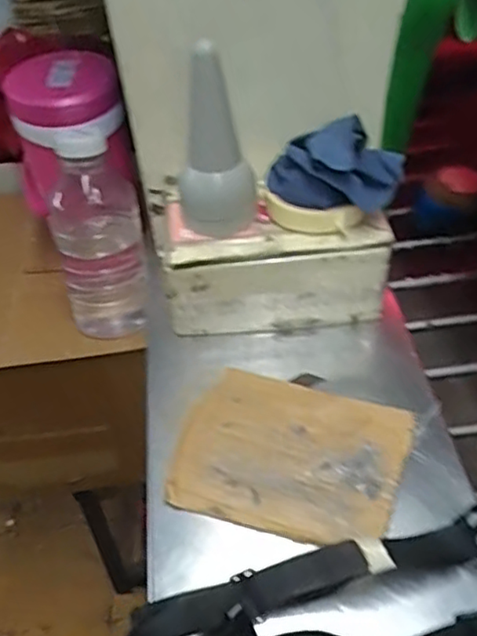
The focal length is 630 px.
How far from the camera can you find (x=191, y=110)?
52.2 centimetres

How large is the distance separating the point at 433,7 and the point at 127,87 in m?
0.265

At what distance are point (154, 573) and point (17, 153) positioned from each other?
0.646 meters

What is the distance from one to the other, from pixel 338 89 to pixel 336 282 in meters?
0.184

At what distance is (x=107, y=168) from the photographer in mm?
619

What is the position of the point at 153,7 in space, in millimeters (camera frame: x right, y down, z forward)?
(-66, -240, 490)

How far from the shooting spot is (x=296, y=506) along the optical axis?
0.446 m

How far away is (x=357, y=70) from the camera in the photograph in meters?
0.580

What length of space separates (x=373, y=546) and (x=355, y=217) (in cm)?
26.9

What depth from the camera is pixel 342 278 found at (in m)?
0.546

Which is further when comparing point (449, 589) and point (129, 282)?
point (129, 282)

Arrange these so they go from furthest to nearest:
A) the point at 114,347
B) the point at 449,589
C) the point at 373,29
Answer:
the point at 114,347, the point at 373,29, the point at 449,589

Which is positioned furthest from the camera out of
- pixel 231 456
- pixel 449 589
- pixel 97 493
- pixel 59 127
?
pixel 97 493

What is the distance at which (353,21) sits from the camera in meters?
0.541

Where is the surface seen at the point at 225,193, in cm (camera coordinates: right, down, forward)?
(-1.1, -10.5, 53.0)

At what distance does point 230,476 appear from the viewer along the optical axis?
46.4 cm

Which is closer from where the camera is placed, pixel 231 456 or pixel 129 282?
pixel 231 456

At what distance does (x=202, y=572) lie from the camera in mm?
426

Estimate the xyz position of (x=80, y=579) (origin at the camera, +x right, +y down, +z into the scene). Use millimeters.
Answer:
(-323, 535, 1265)

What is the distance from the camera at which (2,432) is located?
0.773 meters

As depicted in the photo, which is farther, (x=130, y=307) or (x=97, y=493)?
(x=97, y=493)

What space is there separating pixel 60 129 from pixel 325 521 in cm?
46.0

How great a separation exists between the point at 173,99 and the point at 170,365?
0.767ft
